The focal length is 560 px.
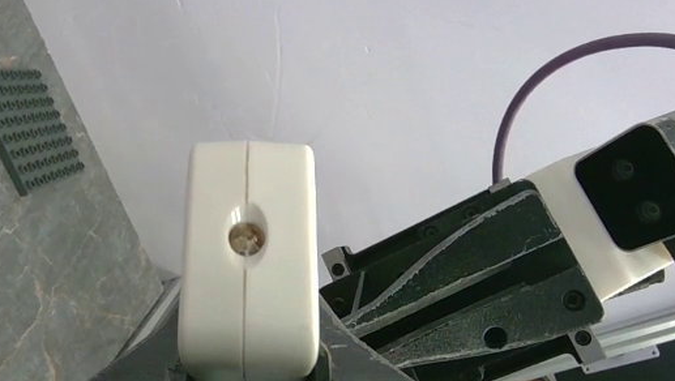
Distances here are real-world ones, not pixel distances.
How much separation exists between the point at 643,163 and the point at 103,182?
2.033ft

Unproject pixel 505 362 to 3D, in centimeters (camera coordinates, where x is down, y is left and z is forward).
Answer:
(6.9, -6.6, 23.1)

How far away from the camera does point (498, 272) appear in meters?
0.220

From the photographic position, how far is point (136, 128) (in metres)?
0.752

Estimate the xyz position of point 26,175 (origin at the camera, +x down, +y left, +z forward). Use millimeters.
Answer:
(-16, 307, 520)

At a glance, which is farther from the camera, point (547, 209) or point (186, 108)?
point (186, 108)

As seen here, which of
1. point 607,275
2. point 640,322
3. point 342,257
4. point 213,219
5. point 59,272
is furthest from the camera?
point 640,322

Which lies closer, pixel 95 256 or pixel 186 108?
pixel 95 256

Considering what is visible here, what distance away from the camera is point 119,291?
62.5 cm

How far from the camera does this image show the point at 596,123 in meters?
0.770

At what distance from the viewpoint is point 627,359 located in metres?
0.973

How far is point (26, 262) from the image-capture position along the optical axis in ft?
1.579

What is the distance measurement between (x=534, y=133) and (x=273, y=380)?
0.747 m

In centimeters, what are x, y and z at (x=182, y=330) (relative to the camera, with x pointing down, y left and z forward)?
(1.8, 2.1, 7.1)

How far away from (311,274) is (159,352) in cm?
3.5

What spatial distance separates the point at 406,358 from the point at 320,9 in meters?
0.604

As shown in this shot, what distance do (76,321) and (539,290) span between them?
45.7 centimetres

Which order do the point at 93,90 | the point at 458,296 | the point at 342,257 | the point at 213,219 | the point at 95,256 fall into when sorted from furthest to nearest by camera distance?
the point at 93,90, the point at 95,256, the point at 342,257, the point at 458,296, the point at 213,219

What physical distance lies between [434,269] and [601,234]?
0.247 feet

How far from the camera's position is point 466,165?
0.779 metres

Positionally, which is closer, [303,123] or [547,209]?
[547,209]

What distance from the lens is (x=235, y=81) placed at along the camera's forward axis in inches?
29.28

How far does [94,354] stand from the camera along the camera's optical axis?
529mm
